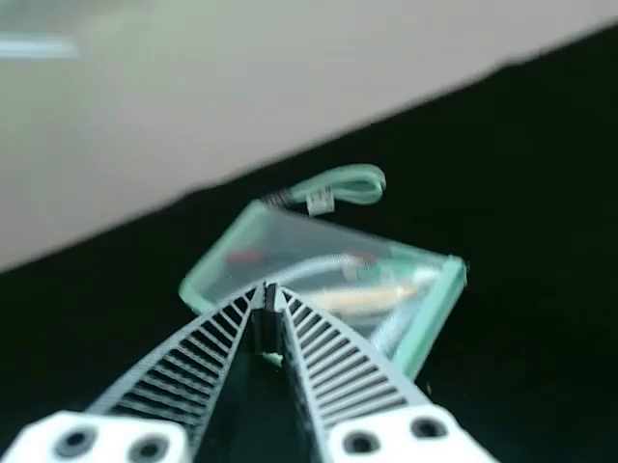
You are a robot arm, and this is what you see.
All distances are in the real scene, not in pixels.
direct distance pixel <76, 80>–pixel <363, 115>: 0.316 metres
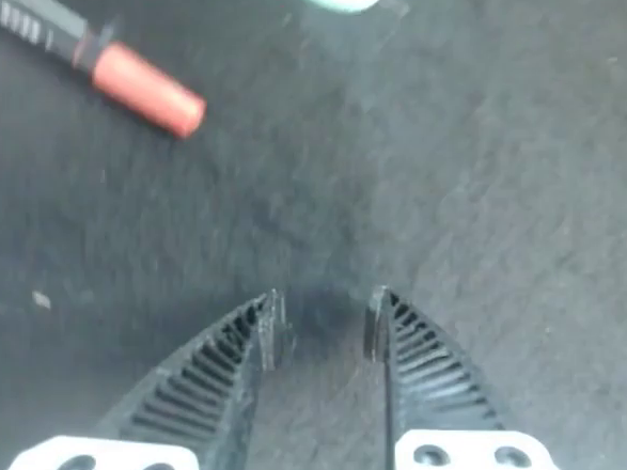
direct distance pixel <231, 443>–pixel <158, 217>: 0.068 metres
